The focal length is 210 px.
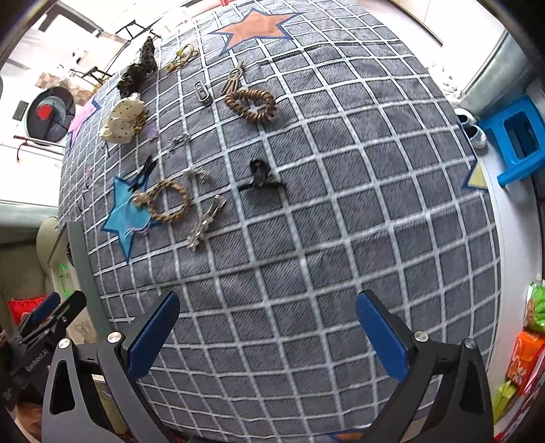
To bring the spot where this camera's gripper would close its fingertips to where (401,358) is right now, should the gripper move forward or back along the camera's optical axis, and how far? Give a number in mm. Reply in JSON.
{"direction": "back", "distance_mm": 73}

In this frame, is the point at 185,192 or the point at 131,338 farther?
the point at 185,192

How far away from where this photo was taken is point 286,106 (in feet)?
0.619

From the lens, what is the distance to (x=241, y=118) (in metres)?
0.203

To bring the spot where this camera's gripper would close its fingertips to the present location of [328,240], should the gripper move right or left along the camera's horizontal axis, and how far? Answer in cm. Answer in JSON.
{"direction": "right", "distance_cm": 5.3}

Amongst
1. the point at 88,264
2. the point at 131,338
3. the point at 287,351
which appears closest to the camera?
the point at 131,338

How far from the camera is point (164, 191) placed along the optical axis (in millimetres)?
223

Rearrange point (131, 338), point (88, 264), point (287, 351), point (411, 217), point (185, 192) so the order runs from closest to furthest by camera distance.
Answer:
point (131, 338) < point (411, 217) < point (287, 351) < point (185, 192) < point (88, 264)

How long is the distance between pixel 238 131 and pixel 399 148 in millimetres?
166

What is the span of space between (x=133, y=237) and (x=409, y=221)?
1.030ft

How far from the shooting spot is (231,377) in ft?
0.640

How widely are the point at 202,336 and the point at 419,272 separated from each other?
0.232 m

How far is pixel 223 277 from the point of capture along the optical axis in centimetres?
20.0

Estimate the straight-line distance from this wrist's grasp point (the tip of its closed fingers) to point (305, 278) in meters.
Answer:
0.062

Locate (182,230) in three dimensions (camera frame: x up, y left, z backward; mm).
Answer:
(2, 91, -214)

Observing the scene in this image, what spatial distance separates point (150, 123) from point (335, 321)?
0.340 m

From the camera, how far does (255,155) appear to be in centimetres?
19.7

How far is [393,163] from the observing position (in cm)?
16.4

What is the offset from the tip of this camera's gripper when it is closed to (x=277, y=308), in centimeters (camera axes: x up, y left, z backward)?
(-3.4, -0.8, -5.7)

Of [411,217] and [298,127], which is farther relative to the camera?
[298,127]

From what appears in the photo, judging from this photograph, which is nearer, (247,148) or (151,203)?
(247,148)

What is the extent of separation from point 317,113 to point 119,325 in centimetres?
38.8

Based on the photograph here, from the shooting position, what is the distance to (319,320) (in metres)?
0.177

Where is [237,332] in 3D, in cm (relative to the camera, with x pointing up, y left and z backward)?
(-10.2, 2.9, -19.5)

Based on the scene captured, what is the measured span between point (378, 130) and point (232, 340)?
259mm

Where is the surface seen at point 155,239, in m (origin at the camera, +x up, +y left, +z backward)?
(-0.008, 0.132, -0.223)

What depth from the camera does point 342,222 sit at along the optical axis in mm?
175
